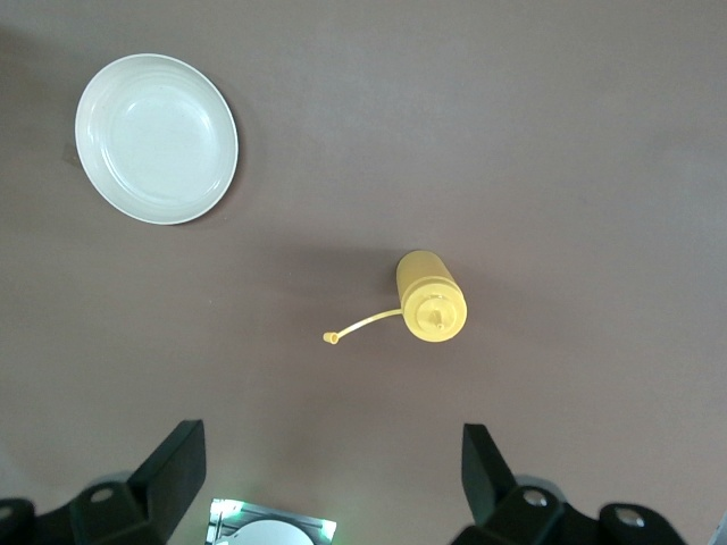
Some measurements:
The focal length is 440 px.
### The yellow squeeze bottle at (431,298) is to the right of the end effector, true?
yes

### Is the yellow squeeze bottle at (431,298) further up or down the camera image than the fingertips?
up

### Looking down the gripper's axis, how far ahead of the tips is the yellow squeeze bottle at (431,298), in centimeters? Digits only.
26.0

